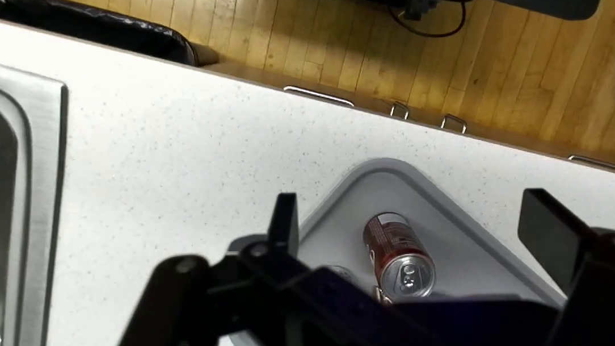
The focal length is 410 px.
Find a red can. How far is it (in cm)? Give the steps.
Position in the image: (401, 261)
Edges: (372, 265), (423, 247)
Span in pixels = sqrt((423 - 372)^2 + (265 - 247)^2) = 54 px
Real span: about 5.2 cm
Distance from the camera = focal length * real span / span in pixels = 410 * 5.2 / 54 = 39.5 cm
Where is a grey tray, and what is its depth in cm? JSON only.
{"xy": [384, 187], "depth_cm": 47.8}
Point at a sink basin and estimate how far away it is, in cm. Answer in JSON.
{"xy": [13, 99], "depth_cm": 42.7}
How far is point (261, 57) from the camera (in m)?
1.262
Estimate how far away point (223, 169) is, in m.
0.461
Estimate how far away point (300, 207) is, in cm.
47.9
